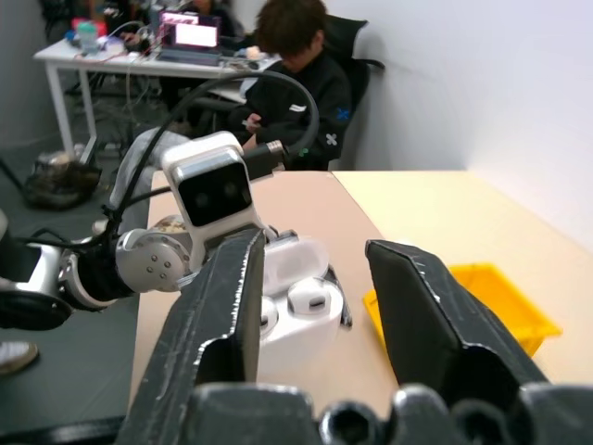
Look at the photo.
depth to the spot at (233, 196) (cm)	21.7
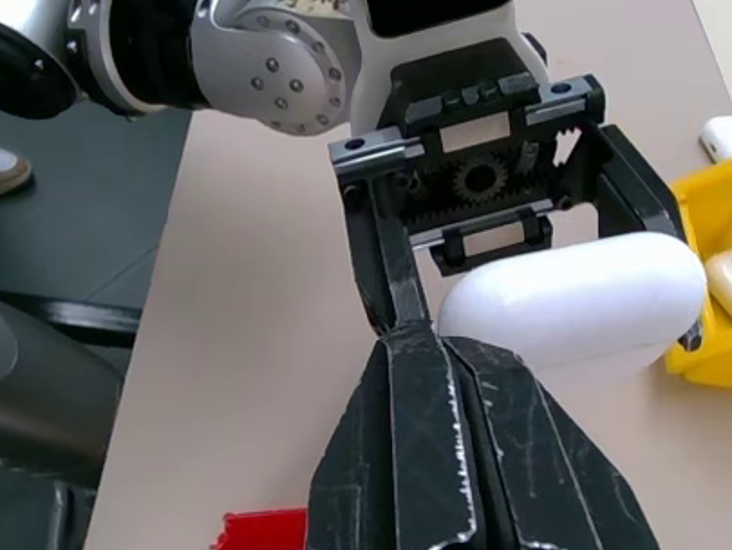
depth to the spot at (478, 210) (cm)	20.6
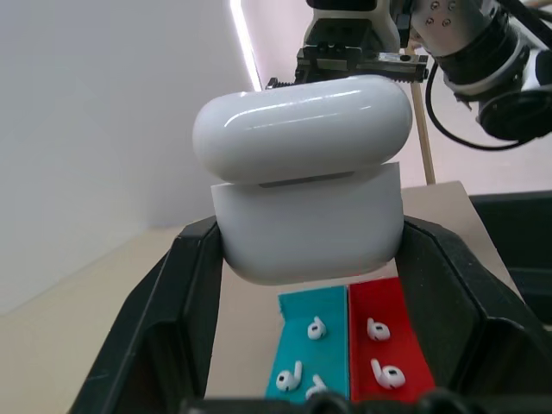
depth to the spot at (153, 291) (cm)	6.4
